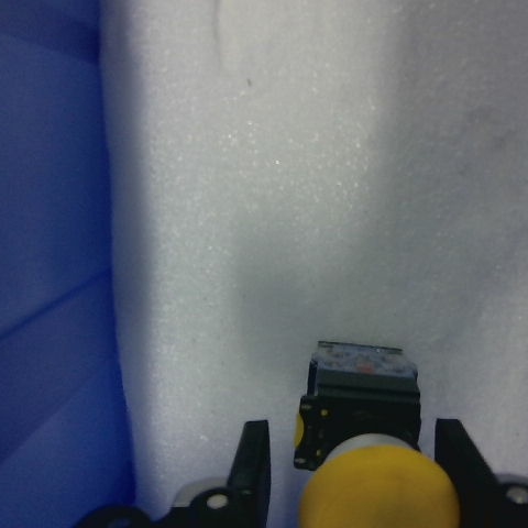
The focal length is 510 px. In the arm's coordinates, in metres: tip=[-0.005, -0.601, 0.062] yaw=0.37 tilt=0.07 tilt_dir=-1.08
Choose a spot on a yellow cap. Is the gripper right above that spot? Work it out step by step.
Yellow cap: at (380, 490)
Going straight down, the gripper lands at: (343, 400)
Offset right in the picture ≈ 0.004 m
Offset up in the picture ≈ 0.013 m (measured in the arm's xy plane; from this camera angle, the point appears below the landing spot)
Picture right, in the arm's axes = (cos(yaw), sin(yaw)) = (cos(0.37), sin(0.37)) = (0.932, 0.362)
Picture up, in the arm's axes = (-sin(yaw), cos(yaw)) = (-0.362, 0.932)
Move = offset right × picture right + offset up × picture up = 0.004 × (0.932, 0.362) + 0.013 × (-0.362, 0.932) = (-0.001, 0.014) m
Goal = tip + move = (-0.005, -0.601) + (-0.001, 0.014) = (-0.006, -0.587) m
Distance to move = √((-0.001)² + 0.014²) = 0.014 m
Lined up (within 0.02 m)? 0.014 < 0.02, so yes
